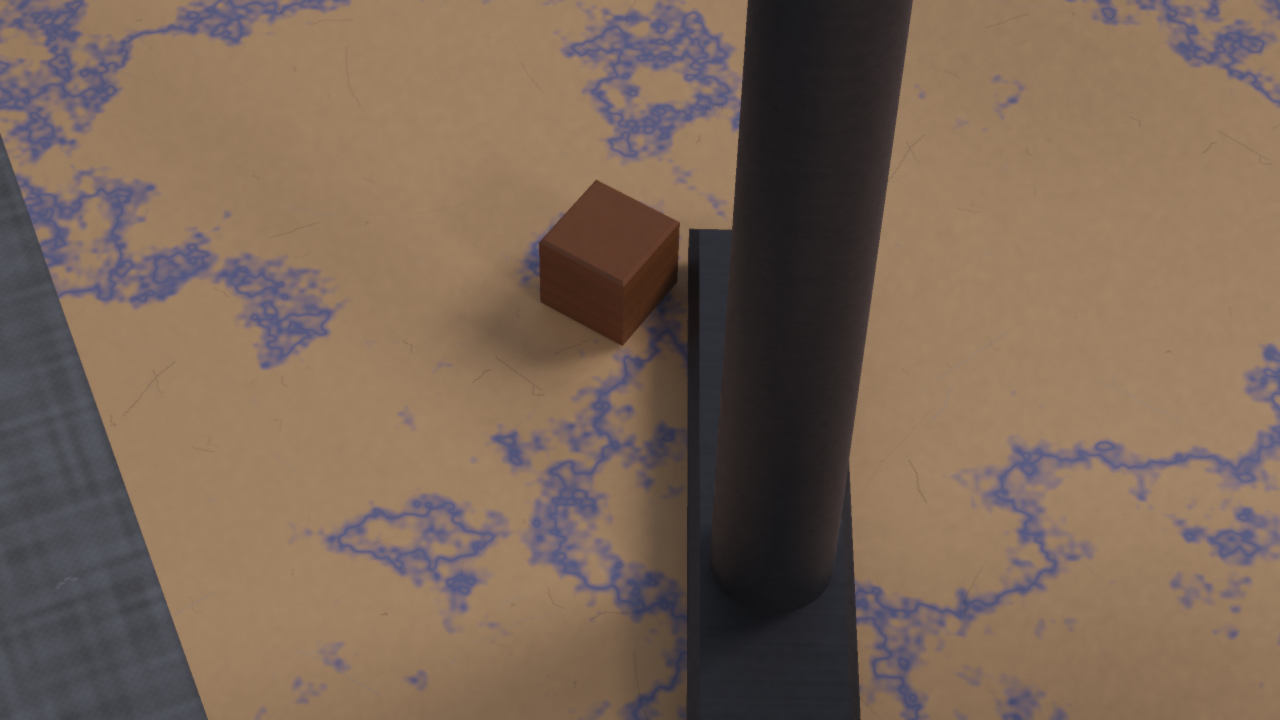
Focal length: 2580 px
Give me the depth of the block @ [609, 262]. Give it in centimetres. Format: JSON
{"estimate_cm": 49.7}
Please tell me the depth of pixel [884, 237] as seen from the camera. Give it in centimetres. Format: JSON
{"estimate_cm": 52.8}
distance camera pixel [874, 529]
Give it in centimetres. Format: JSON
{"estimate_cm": 48.4}
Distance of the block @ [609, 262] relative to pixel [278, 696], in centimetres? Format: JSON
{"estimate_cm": 10.5}
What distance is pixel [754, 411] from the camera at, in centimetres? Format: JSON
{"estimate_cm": 41.4}
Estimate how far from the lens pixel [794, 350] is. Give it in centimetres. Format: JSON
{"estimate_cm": 39.8}
